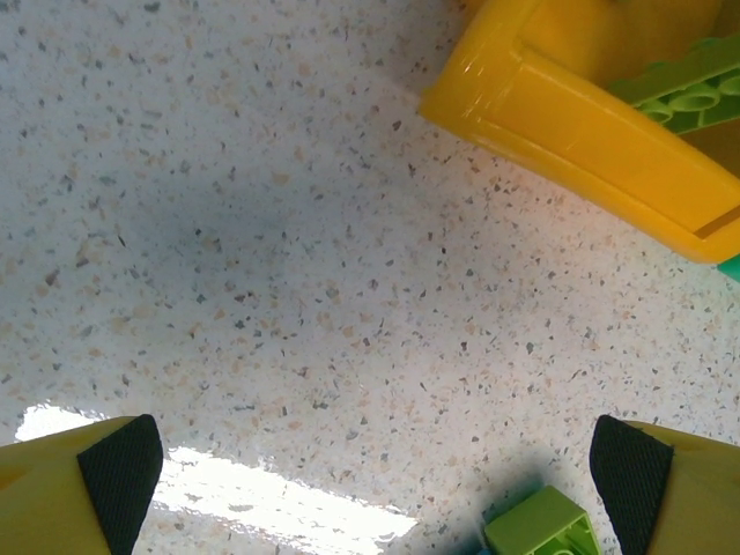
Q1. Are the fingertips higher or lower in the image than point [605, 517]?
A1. In the image, the fingertips appear higher than point [605, 517].

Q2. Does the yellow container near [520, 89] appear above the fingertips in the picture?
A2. Yes.

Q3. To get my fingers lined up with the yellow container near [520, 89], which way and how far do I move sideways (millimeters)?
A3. Just about 38 mm to the right.

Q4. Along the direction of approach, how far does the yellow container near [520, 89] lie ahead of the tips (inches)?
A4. That'd be 2.4 in.

